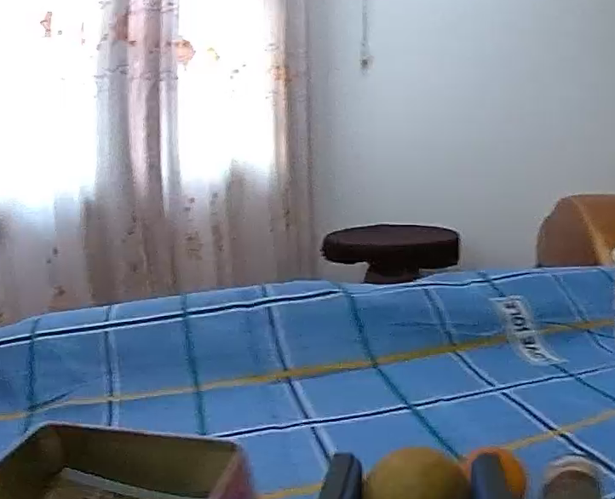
Question: How far does the spot at pixel x=602, y=384 sit from the spot at pixel x=270, y=184, in feet? Answer in JSON.
Answer: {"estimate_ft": 6.6}

Question: What's the distance to the spot at pixel x=603, y=295 from the camera position, in feet? Answer in JSON.
Answer: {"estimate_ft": 1.7}

Question: distance from camera to the spot at pixel x=216, y=35, in feet? Answer in JSON.
Answer: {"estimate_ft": 6.2}

